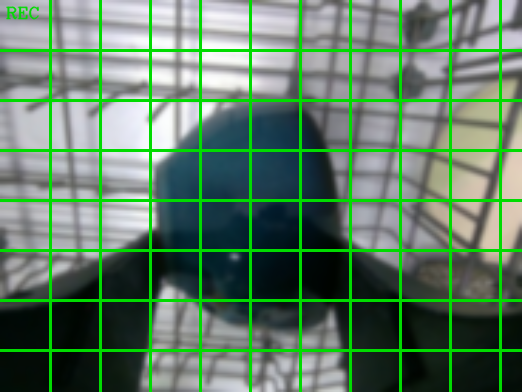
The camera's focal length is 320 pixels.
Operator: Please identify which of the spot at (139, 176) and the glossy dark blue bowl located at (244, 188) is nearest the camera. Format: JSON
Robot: {"answer": "glossy dark blue bowl located at (244, 188)"}
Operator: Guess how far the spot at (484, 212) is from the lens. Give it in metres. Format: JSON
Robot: {"answer_m": 0.199}
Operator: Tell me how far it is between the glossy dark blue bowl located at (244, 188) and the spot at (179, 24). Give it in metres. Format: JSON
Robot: {"answer_m": 0.250}
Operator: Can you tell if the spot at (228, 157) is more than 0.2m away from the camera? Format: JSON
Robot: {"answer": false}
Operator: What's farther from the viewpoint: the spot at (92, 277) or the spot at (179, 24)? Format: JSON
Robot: {"answer": "spot at (179, 24)"}
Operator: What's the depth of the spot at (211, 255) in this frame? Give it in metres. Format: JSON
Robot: {"answer_m": 0.118}
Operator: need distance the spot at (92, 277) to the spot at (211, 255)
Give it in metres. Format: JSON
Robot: {"answer_m": 0.041}
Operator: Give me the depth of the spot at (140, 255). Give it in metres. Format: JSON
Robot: {"answer_m": 0.113}
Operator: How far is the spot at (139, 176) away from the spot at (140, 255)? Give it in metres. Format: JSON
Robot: {"answer_m": 0.266}
